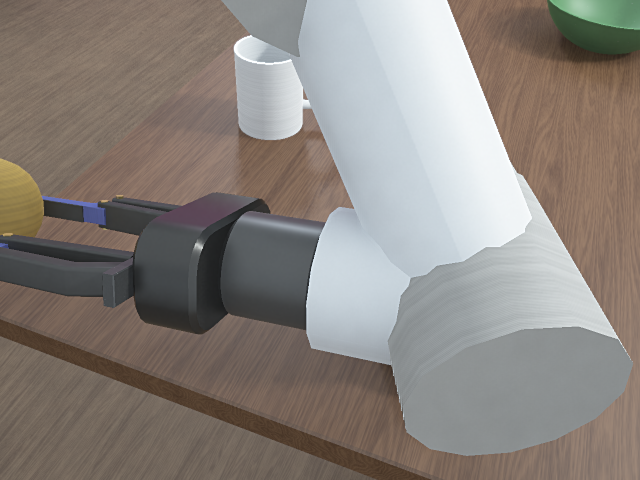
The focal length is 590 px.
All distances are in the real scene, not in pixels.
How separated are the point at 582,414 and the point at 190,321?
0.170 metres

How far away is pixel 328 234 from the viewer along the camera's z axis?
25.7 centimetres

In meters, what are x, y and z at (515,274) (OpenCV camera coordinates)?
(0.072, 0.013, 0.219)

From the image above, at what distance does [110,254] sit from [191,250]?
0.046 m

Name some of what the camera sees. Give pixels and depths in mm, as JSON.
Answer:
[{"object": "mug", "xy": [267, 91], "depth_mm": 602}]

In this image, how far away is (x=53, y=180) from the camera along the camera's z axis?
156.0cm

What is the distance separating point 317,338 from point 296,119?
41.9 centimetres

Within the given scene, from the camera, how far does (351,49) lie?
0.223 meters

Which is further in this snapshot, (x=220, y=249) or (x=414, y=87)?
(x=220, y=249)

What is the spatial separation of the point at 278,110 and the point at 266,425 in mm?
337

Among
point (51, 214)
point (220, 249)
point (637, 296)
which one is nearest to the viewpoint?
point (220, 249)

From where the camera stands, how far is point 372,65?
8.74 inches

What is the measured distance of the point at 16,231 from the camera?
324mm

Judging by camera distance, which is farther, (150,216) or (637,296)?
(637,296)

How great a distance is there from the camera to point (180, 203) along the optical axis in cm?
55.8

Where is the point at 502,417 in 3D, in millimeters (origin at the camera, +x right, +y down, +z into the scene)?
(74, 72, 240)

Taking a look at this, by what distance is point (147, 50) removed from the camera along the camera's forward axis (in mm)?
2130

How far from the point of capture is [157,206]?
359 millimetres
